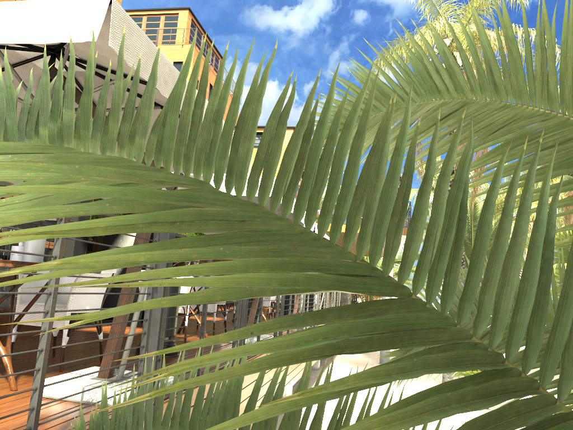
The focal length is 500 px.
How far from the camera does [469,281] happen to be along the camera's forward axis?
53 cm

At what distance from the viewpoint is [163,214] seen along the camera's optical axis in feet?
1.58

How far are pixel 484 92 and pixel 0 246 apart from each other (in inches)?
125

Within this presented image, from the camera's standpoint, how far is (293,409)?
33 cm

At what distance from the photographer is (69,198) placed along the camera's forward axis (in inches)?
22.9

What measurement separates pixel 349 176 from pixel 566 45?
0.88 m

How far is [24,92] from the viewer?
13.0 ft

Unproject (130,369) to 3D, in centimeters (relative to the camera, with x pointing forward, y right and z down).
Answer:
(383, -121, 127)

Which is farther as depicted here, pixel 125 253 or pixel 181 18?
pixel 181 18

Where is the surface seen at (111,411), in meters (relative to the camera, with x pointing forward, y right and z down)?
(2.38, -0.84, 0.99)

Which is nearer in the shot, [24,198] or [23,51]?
[24,198]

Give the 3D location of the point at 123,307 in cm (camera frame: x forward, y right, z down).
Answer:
(35, -12, 7)

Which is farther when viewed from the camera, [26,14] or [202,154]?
[26,14]

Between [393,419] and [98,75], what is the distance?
3.87 meters

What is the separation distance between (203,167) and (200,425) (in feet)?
2.59

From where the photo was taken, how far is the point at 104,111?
822 mm

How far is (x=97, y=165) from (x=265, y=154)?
22 centimetres

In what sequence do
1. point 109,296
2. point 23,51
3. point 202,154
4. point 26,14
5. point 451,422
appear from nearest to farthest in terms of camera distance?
point 202,154 → point 26,14 → point 23,51 → point 109,296 → point 451,422

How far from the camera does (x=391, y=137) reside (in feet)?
5.32

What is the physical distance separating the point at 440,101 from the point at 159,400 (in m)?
1.20

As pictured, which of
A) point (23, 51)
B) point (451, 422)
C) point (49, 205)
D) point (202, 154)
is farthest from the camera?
point (451, 422)

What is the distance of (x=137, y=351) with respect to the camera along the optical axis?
461cm

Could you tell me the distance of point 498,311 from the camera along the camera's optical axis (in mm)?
503
